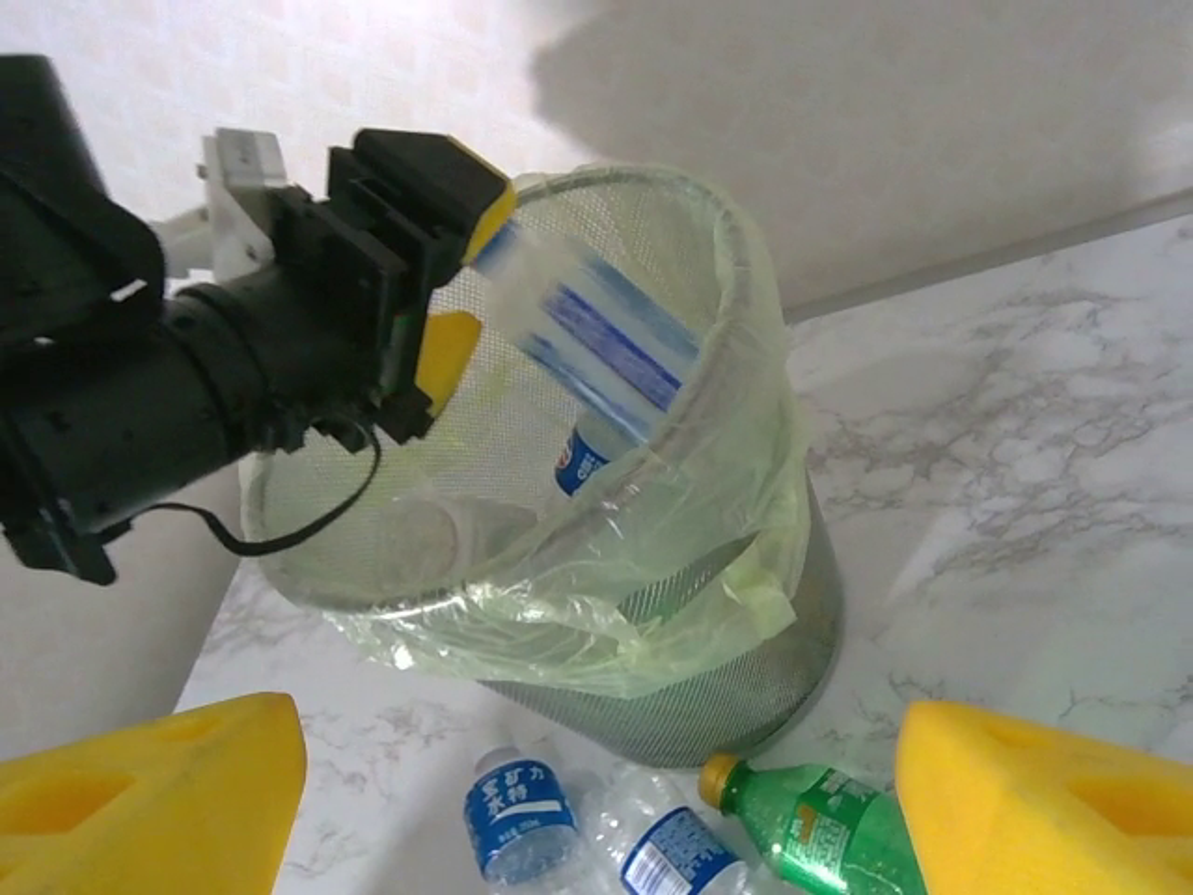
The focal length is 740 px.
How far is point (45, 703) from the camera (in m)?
0.70
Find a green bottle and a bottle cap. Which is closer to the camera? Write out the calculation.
Green bottle: pixel (830, 834), depth ≈ 35.2 cm
Bottle cap: pixel (714, 774), depth ≈ 41.1 cm
Comparison: 35.2 < 41.1
Answer: green bottle
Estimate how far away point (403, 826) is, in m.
0.54
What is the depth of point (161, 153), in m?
0.63
